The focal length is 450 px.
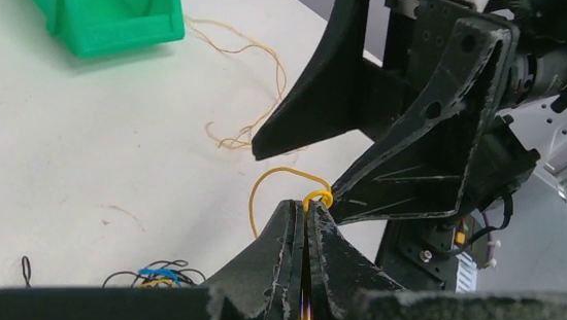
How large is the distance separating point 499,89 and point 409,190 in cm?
6.6

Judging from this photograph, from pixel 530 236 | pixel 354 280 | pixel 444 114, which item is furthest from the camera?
pixel 530 236

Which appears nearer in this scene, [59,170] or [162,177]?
[59,170]

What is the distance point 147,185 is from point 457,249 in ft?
1.171

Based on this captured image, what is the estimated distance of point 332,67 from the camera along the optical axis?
26.5 cm

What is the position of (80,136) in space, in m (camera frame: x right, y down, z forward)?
(-0.177, -0.021, 0.403)

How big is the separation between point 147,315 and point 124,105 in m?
0.440

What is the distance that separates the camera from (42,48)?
0.441 m

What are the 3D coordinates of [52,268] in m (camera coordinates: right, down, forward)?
(-0.165, 0.077, 0.329)

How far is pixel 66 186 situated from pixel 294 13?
45.0 centimetres

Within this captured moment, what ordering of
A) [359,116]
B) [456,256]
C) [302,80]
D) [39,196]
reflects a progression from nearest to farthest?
[302,80], [359,116], [39,196], [456,256]

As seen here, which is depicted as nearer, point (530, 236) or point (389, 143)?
point (389, 143)

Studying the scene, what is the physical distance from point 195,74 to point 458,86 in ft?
1.217

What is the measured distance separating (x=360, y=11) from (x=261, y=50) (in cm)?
35.3

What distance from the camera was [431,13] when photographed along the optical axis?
0.225 m

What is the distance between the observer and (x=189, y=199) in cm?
41.3

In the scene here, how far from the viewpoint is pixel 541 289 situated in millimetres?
560

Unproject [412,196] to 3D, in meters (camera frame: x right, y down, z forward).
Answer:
(0.067, 0.019, 0.229)

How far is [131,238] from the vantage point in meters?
0.368

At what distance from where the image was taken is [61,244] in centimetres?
34.1

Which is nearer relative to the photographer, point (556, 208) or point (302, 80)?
point (302, 80)

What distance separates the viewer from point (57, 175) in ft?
1.222

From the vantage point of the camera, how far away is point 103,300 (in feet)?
0.111
